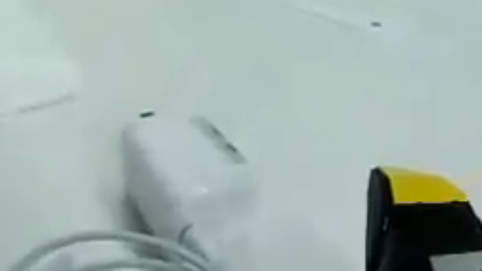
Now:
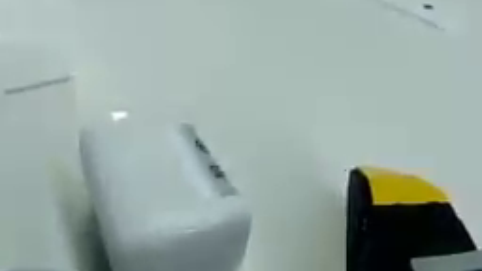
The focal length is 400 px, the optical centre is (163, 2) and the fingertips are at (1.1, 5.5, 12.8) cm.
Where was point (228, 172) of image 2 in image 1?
[238, 148]
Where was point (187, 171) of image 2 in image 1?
[205, 150]
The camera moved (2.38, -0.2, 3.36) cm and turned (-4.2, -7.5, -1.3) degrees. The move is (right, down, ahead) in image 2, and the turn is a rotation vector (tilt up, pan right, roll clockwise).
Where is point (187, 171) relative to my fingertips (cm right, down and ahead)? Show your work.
In image 1: (205, 150)
Lens distortion: large, but it has little effect on this depth
Corrected for the turn = (205, 150) rotated by (4.2, 7.5, 1.3) degrees = (254, 122)
Shift in x = 254 - 187 = 67 px
Pixels from centre = 254 - 163 = 91 px
Depth = (focal length * move right - pixels from centre * move ahead) / shift = (400 * 2.38 - 91 * 3.36) / 67 = (952 - 305.76) / 67 = 646.24 / 67 = 9.6 cm
Right of the camera ≈ 0.6 cm
Down from the camera ≈ 4.4 cm
From the fingertips = (right, down, depth) - fingertips = (0.6, 4.4, 9.6) - (1.1, 5.5, 12.8) = (-0.5, -1.1, -3.2) cm
Would the fingertips close on that exact spot? maybe
